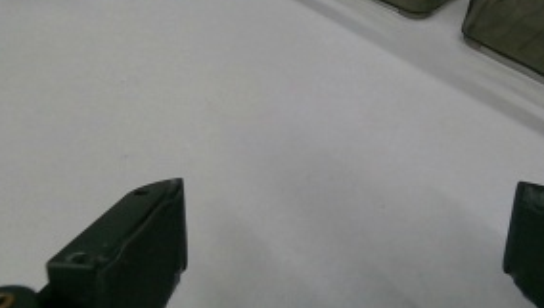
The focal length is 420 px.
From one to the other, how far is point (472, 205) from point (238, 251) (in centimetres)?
8.1

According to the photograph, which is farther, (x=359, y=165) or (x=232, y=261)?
(x=359, y=165)

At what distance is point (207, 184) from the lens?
154 millimetres

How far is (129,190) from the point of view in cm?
15.6

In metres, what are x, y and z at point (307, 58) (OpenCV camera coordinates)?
(0.017, -0.045, 0.200)

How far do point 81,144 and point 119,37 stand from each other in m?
0.076

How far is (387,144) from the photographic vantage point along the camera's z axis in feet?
0.523

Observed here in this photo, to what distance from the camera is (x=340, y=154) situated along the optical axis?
15.9 cm

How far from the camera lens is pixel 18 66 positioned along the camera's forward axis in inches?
8.45

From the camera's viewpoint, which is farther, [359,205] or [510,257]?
[359,205]

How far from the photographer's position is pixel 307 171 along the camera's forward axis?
0.154 meters

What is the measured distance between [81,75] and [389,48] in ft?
0.484

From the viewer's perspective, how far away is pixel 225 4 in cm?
23.9

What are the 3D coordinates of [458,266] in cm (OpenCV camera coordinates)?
(5.8, 3.5, 12.4)

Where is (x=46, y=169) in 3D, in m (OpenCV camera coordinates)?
(-0.086, 0.006, 0.166)

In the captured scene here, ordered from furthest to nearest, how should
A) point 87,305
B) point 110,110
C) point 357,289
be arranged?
point 110,110
point 357,289
point 87,305

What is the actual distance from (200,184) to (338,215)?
52 mm

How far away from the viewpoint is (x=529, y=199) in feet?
0.272

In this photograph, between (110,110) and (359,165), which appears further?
(110,110)

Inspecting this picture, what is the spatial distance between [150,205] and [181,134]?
95 millimetres

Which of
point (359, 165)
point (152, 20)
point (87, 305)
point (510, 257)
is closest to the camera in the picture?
point (87, 305)

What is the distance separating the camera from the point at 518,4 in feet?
0.557
